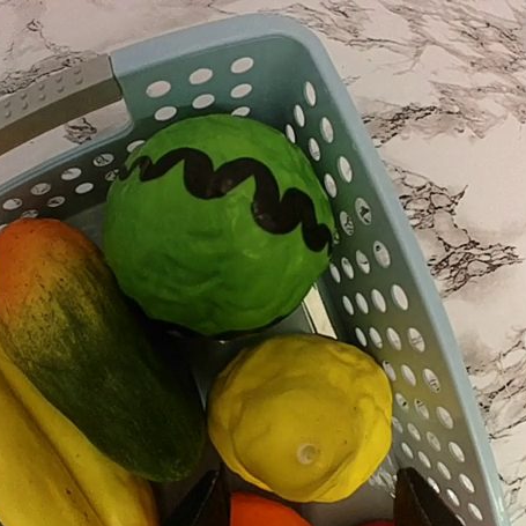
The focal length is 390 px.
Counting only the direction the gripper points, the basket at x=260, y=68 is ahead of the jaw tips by 0.080 m.
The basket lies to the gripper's left.
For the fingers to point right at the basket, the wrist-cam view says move up.
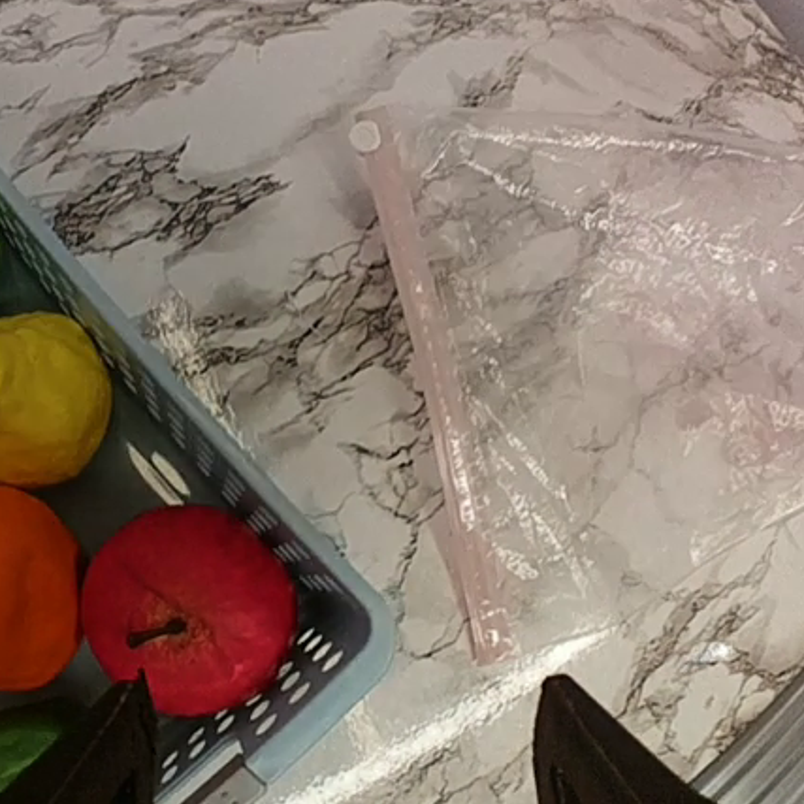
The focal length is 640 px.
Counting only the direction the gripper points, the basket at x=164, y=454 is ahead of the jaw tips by 0.161 m.
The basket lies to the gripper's left.
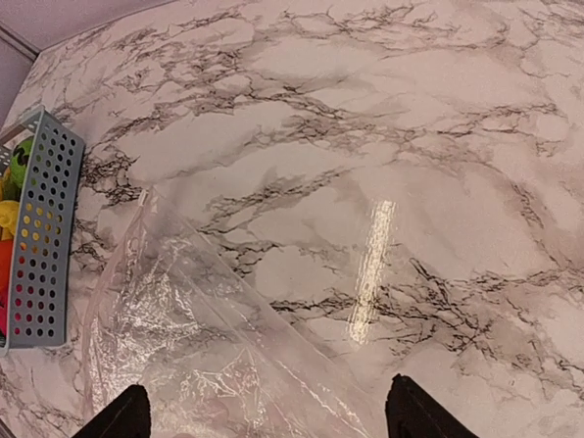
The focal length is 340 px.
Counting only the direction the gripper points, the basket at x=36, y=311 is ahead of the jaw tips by 0.172 m.
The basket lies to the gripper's left.
